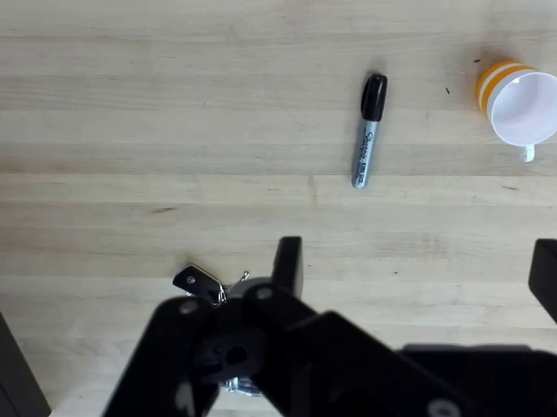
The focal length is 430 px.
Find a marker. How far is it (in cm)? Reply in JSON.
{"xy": [375, 87], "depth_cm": 46.9}
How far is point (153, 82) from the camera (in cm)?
49.6
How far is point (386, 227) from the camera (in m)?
0.579
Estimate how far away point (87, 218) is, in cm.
59.0
